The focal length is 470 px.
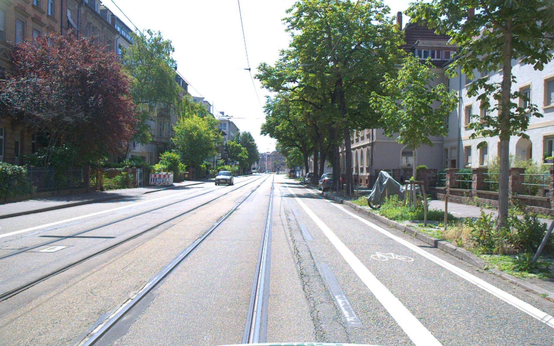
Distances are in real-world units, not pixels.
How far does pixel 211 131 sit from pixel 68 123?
48.0m

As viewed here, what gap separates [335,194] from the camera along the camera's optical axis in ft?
103

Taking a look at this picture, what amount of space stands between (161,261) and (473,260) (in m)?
5.68

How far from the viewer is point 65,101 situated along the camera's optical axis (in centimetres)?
2496

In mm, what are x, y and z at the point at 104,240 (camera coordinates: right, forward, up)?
(-3845, 10113, -1456)

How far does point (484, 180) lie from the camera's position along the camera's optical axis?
20.3 metres

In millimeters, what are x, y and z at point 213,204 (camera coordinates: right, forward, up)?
(-3125, 21413, -1501)

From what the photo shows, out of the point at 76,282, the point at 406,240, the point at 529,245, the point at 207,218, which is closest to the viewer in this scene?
the point at 76,282

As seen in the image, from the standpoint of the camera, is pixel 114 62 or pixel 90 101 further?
pixel 114 62

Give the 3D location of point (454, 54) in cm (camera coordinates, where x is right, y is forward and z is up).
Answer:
(406, 1093, 260)

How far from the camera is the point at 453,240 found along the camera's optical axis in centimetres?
1028

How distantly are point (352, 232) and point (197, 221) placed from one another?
4.74m

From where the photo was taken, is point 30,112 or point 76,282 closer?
point 76,282

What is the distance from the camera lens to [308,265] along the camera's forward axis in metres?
7.85

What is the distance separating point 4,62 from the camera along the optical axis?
2953 cm

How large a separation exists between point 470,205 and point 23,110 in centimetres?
2210

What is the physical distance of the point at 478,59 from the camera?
1116 centimetres

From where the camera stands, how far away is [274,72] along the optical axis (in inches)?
1336

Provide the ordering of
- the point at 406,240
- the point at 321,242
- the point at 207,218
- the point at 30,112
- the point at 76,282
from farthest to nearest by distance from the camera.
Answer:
the point at 30,112 → the point at 207,218 → the point at 406,240 → the point at 321,242 → the point at 76,282

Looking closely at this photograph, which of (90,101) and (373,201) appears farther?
(90,101)

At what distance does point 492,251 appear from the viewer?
9006 mm

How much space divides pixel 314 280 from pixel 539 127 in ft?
79.6

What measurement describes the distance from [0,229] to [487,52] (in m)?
12.7
